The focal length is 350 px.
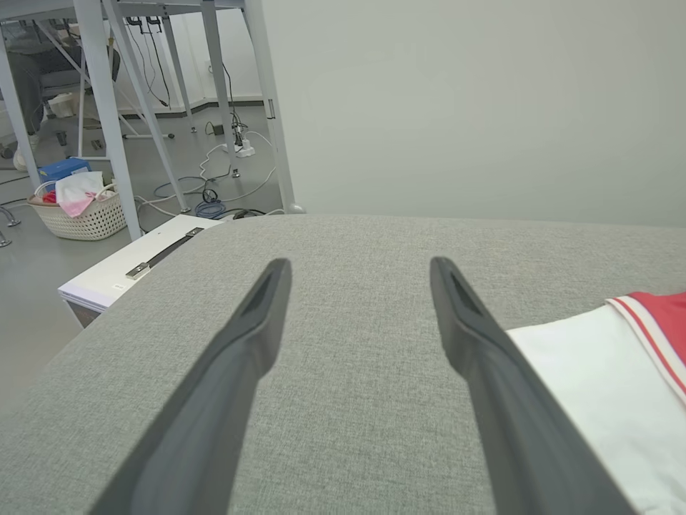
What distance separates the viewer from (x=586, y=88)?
493 millimetres

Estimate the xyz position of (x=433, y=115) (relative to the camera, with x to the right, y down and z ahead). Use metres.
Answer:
(0.149, -0.235, 0.567)

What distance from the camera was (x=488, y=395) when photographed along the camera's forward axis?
0.072 meters

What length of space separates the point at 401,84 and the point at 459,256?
0.354 metres

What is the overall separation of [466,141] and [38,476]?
63.3 cm

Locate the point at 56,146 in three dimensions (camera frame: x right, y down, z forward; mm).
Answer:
(-1887, -732, 2219)

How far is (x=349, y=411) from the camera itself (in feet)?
0.699

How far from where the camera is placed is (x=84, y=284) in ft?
2.239

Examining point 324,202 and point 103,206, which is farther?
point 103,206

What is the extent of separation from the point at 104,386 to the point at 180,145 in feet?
7.295

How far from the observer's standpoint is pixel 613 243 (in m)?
0.335

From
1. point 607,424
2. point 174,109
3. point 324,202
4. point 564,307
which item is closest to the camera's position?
point 607,424

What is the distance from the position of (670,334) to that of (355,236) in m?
0.271

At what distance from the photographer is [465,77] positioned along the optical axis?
0.523m

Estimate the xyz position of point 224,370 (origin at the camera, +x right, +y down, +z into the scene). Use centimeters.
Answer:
(-2.4, 2.3, 7.0)

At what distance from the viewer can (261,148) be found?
6.527ft

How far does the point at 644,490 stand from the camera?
162 millimetres

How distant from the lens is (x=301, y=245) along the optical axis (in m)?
0.379

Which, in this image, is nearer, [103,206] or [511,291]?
[511,291]

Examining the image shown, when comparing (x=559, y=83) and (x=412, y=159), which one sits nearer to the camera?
(x=559, y=83)

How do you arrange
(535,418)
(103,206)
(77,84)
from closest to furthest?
1. (535,418)
2. (103,206)
3. (77,84)

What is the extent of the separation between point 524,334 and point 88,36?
1.061 m

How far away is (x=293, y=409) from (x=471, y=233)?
257mm
